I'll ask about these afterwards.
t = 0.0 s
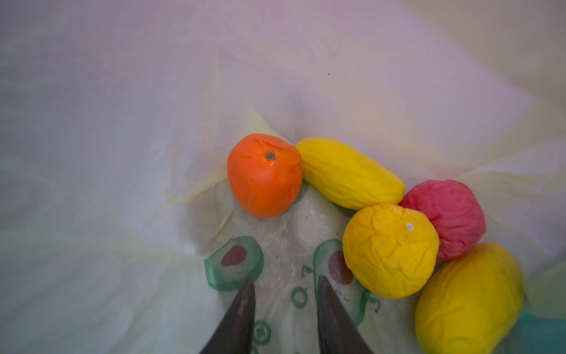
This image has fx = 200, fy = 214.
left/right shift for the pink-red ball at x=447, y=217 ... right 13.7 cm
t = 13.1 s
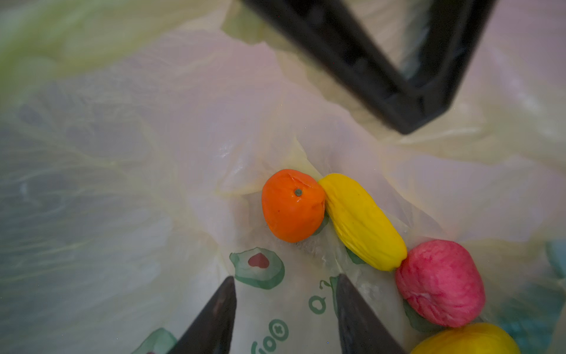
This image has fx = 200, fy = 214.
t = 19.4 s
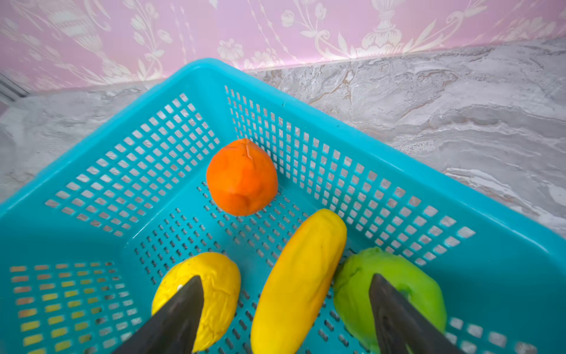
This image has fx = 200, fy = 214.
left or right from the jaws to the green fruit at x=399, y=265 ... right
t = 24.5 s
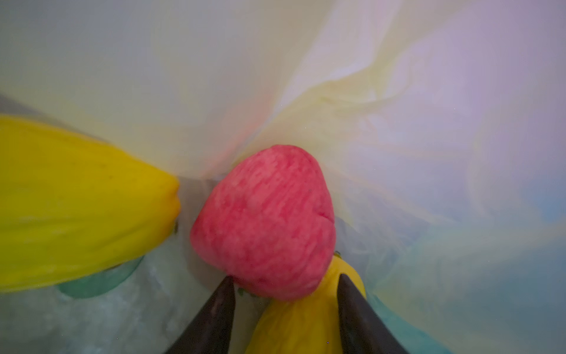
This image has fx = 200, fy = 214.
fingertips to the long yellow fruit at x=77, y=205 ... left 6.3 cm, then up 5.1 cm, then back 1.1 cm
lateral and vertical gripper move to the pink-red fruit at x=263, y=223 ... left 0.7 cm, then up 3.3 cm
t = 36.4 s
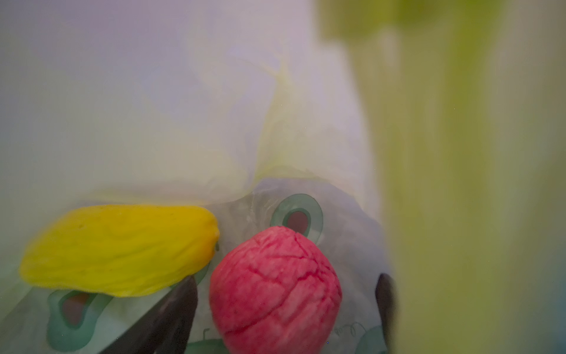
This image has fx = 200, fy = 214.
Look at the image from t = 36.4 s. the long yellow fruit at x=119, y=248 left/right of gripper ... left
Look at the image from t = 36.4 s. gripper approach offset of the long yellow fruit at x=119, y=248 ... 2.4 cm
